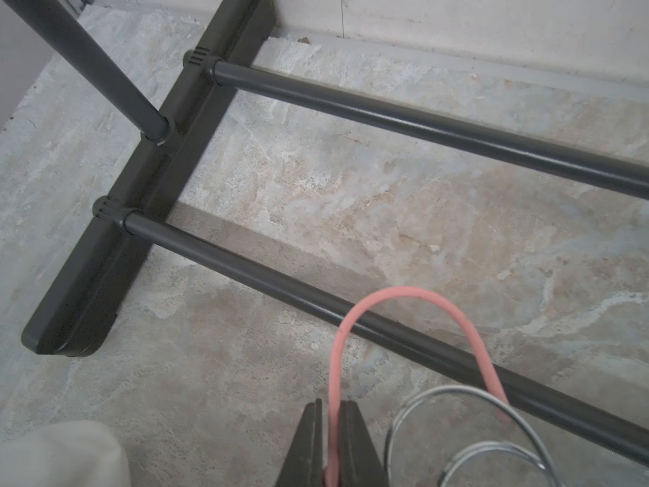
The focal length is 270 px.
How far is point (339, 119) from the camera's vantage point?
0.27 metres

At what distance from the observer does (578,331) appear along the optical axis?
189 mm

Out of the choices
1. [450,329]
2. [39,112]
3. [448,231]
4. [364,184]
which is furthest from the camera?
[39,112]

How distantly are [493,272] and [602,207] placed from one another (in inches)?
3.92

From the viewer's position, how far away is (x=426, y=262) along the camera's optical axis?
0.22 meters

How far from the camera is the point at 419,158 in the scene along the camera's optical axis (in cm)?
24.6

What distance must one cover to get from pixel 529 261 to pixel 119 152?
0.40m

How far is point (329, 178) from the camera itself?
0.828 feet

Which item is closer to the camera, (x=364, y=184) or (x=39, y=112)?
(x=364, y=184)

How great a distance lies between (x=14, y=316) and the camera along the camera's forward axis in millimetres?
260

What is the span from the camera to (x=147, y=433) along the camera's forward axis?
0.21 metres

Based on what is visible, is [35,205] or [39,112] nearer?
[35,205]

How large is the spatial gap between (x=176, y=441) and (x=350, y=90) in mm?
330

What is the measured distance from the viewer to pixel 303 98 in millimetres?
250

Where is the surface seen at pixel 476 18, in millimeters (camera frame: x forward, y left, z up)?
(238, -129, 176)

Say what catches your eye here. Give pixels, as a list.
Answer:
- pink hanger hook (403,289)

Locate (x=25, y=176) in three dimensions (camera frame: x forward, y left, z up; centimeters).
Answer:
(31.4, 33.2, 6.9)

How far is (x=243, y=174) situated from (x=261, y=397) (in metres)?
0.18
